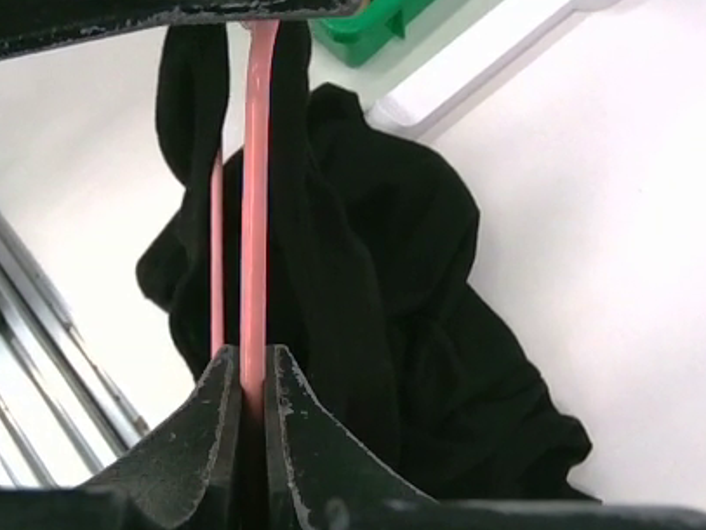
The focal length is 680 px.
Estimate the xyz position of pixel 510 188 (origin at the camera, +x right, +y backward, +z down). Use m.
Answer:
(0.096, -0.434, -0.047)

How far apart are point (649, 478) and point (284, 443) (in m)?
0.34

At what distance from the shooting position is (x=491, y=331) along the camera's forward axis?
37.6cm

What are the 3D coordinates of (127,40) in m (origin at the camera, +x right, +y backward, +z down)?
(-0.168, -0.491, -0.167)

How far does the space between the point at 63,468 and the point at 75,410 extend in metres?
0.04

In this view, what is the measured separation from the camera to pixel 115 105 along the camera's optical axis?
475 mm

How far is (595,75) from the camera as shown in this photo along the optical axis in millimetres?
455

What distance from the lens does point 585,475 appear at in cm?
37.9

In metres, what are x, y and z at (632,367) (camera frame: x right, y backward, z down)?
(0.153, -0.395, 0.057)

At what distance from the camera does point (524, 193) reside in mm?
432

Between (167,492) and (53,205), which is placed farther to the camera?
(53,205)

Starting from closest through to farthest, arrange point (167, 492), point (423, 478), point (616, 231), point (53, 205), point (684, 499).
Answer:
point (167, 492), point (423, 478), point (684, 499), point (616, 231), point (53, 205)

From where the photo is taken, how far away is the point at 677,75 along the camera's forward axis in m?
0.45

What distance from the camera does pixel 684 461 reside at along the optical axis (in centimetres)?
37.8

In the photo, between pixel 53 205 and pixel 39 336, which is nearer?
pixel 39 336

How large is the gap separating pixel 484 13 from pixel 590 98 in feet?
0.31

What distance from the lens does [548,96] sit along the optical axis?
0.45 meters

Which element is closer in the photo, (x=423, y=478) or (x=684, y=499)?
(x=423, y=478)

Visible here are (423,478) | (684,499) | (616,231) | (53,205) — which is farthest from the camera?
(53,205)

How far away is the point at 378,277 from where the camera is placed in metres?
0.37

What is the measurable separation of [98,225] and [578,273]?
306 millimetres

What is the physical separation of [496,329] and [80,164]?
300 millimetres
